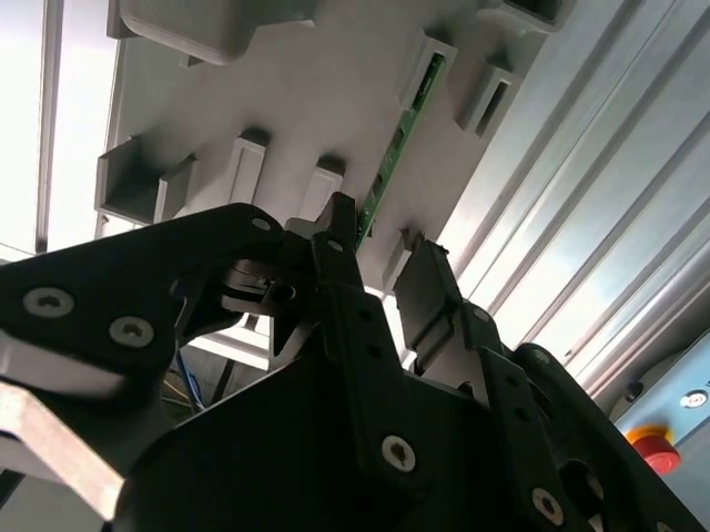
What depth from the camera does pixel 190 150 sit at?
0.863ft

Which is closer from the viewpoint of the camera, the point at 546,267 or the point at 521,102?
the point at 521,102

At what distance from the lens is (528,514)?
0.211 ft

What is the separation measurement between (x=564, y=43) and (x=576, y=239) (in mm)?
123

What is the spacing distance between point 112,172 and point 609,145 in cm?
28.6

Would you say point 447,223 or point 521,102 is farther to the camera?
point 447,223

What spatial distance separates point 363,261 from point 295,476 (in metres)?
0.235

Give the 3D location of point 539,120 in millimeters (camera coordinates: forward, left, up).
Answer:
(252, -108, 82)

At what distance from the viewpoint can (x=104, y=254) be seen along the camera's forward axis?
0.267 feet

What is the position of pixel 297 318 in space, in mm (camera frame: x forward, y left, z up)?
(116, 15, -15)

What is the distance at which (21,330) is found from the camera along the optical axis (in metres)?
0.062

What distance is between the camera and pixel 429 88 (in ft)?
0.714

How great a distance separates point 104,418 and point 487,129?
0.217 meters

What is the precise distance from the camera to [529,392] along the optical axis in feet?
0.307

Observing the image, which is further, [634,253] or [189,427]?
[634,253]

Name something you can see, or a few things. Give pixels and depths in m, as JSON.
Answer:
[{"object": "red button", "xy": [653, 448], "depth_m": 0.311}]

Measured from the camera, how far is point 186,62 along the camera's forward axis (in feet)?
0.664

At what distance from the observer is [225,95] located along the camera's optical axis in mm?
246
